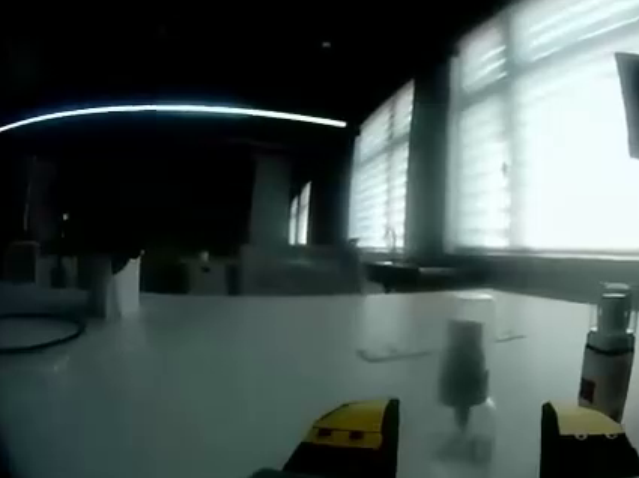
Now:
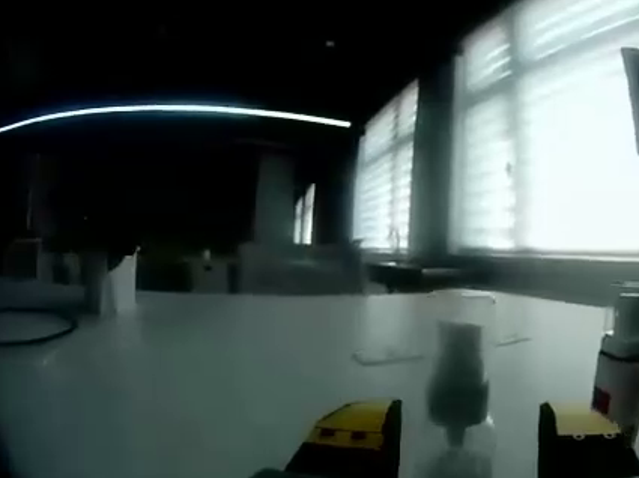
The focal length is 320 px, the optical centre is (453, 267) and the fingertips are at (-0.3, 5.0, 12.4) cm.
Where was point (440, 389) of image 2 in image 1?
[450, 375]
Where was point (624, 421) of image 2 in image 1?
[609, 408]
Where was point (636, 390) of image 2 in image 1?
[619, 380]
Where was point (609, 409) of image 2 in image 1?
[594, 398]
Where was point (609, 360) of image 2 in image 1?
[594, 353]
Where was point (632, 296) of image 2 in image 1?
[613, 296]
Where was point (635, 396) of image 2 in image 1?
[617, 385]
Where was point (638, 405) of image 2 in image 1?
[620, 393]
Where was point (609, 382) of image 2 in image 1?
[594, 373]
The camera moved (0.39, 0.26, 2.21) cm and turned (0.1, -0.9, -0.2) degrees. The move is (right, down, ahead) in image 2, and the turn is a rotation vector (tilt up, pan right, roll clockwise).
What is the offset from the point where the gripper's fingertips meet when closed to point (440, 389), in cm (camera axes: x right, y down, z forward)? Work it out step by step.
Same point in image 1: (450, 375)
Lens distortion: too large to triangulate
Depth ~ 10.0 cm
Right of the camera ~ -0.4 cm
Down from the camera ~ 4.0 cm
From the fingertips = (right, down, depth) - fingertips = (-0.4, 4.0, 10.0) - (-0.3, 5.0, 12.4) = (-0.1, -1.0, -2.4) cm
Between the fingers? maybe
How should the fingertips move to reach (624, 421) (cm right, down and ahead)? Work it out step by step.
Same point in image 1: (609, 408)
Lens distortion: too large to triangulate
Depth ~ 14.8 cm
Right of the camera ~ 9.8 cm
Down from the camera ~ 8.8 cm
From the fingertips = (right, down, depth) - fingertips = (9.8, 8.8, 14.8) - (-0.3, 5.0, 12.4) = (10.1, 3.8, 2.4) cm
Between the fingers? no
